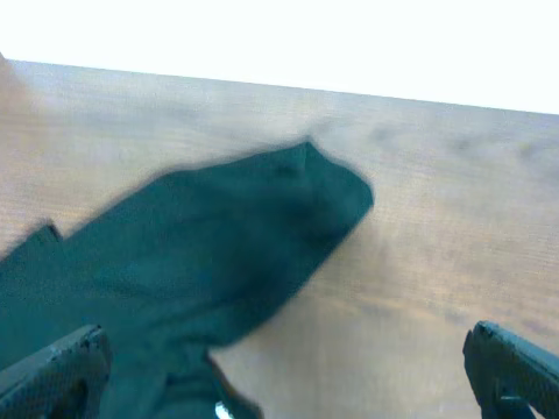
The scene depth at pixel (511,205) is 47.3 cm.
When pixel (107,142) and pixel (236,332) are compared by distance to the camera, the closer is pixel (236,332).
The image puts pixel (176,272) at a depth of 40.1 cm.
